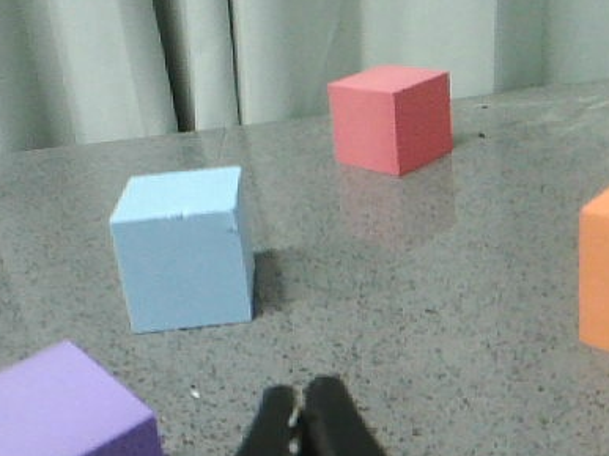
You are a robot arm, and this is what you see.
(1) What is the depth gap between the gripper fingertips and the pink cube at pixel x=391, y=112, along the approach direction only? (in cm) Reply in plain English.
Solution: Counting only the direction the gripper points, the pink cube at pixel x=391, y=112 is ahead of the jaw tips by 41.5cm.
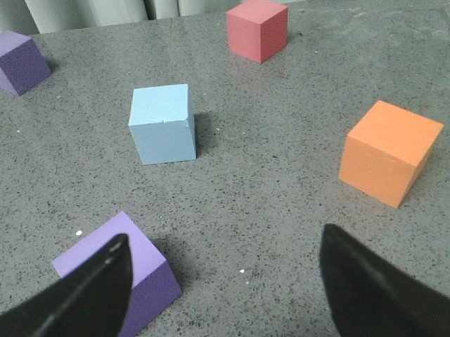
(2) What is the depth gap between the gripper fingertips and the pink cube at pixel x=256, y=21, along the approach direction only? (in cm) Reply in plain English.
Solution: Counting only the direction the gripper points, the pink cube at pixel x=256, y=21 is ahead of the jaw tips by 39.7cm.
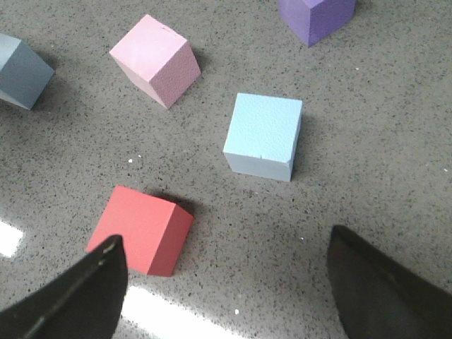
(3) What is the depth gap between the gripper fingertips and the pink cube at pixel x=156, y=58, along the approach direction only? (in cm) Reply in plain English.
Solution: Counting only the direction the gripper points, the pink cube at pixel x=156, y=58 is ahead of the jaw tips by 26.8cm.
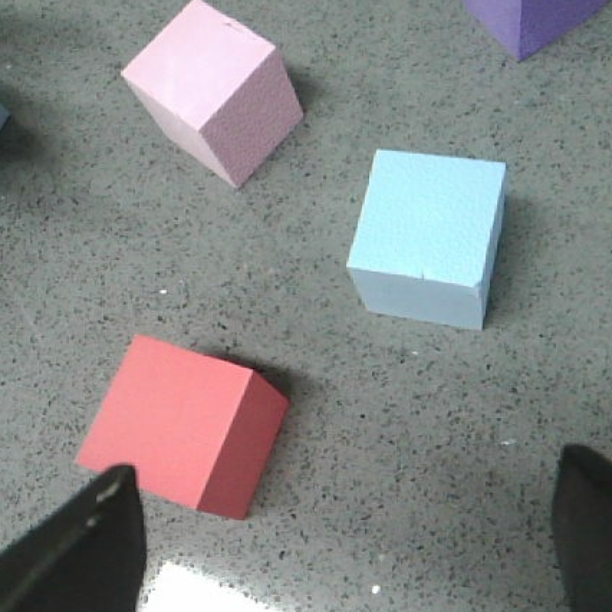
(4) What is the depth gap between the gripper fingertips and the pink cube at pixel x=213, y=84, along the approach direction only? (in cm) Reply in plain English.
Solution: Counting only the direction the gripper points, the pink cube at pixel x=213, y=84 is ahead of the jaw tips by 27.9cm.
